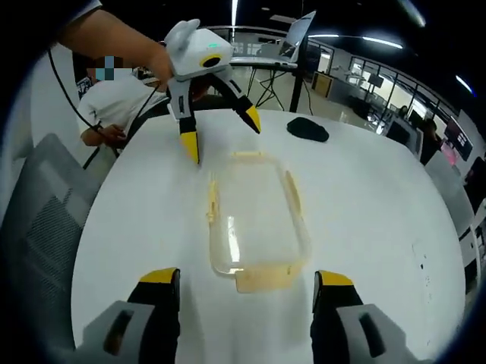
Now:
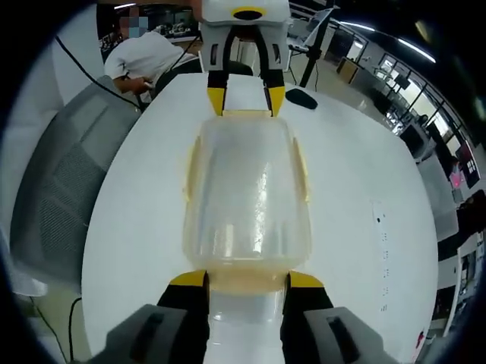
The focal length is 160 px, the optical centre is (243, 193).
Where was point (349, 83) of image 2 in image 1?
[327, 97]
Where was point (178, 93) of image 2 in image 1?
[144, 147]
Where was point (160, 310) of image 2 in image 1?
on the gripper
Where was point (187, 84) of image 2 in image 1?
[157, 129]
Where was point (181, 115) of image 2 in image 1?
[148, 185]
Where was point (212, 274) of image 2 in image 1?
moved
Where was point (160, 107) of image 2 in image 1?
[122, 171]
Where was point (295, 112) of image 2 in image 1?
[307, 152]
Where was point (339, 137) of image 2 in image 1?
[364, 174]
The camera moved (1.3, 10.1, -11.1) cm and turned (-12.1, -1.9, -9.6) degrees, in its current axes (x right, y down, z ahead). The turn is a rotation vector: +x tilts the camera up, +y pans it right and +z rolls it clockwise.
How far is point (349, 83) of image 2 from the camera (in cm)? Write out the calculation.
In image 1: (327, 97)
Lens distortion: too large to triangulate
Depth by eye ≈ 260.1 cm
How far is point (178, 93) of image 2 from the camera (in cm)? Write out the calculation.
In image 1: (144, 147)
Lens distortion: too large to triangulate
Depth by eye ≈ 36.8 cm
